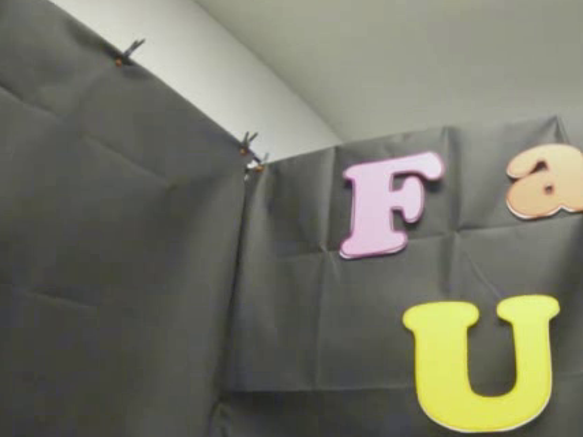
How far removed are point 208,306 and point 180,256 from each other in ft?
0.575

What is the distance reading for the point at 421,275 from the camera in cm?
98.9

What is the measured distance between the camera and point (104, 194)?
1.010m

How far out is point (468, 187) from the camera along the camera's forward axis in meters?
1.074

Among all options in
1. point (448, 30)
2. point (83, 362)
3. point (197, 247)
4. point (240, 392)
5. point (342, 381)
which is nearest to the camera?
point (83, 362)

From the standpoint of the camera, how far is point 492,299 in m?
0.867

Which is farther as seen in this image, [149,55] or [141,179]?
[149,55]

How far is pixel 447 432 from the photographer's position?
74.8 cm

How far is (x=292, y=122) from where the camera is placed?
117.03 inches

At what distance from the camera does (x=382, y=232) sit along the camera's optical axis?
43.85 inches

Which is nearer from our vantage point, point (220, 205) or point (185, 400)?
point (185, 400)

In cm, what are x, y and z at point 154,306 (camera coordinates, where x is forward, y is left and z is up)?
(104.0, 34.9, -22.3)

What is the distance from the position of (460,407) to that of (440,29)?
240.1 cm

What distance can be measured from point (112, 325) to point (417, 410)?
71.8 centimetres

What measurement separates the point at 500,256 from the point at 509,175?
0.273 meters

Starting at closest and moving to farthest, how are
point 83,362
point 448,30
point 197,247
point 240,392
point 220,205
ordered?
point 83,362
point 240,392
point 197,247
point 220,205
point 448,30

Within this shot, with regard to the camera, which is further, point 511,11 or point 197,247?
point 511,11

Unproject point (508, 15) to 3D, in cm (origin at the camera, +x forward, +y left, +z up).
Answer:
(206.7, -107.1, 141.7)

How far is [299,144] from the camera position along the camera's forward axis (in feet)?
9.783

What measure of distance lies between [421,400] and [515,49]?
2454 millimetres

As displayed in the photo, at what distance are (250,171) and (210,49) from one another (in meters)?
1.300

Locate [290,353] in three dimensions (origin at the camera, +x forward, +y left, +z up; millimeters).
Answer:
(1034, 12, -370)

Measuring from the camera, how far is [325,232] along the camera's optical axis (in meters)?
1.205
